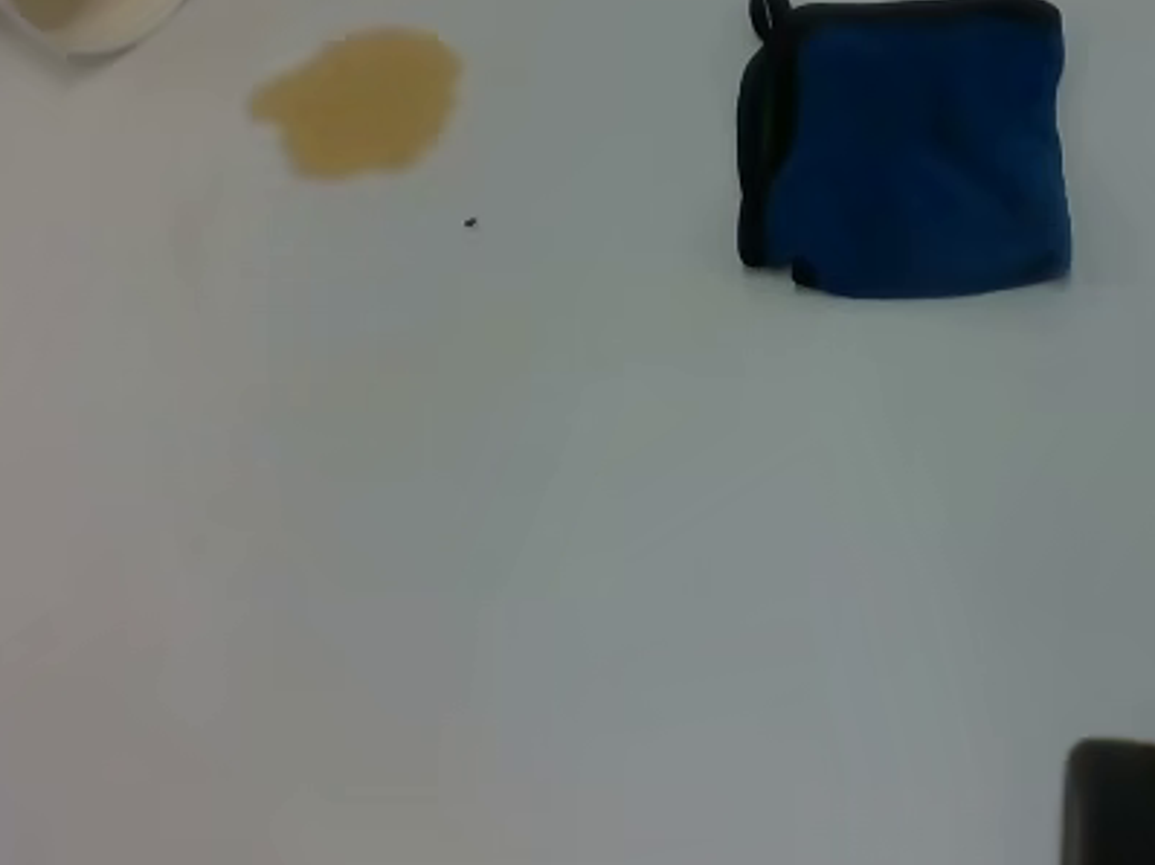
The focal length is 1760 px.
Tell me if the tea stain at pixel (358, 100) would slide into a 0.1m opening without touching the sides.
Yes.

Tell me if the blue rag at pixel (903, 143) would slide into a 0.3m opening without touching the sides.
Yes.

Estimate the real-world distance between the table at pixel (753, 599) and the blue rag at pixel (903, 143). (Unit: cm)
About 16.8cm, straight-line.

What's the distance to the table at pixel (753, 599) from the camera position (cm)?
About 52.7cm from the camera.

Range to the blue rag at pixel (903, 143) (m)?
The depth is 0.594m.

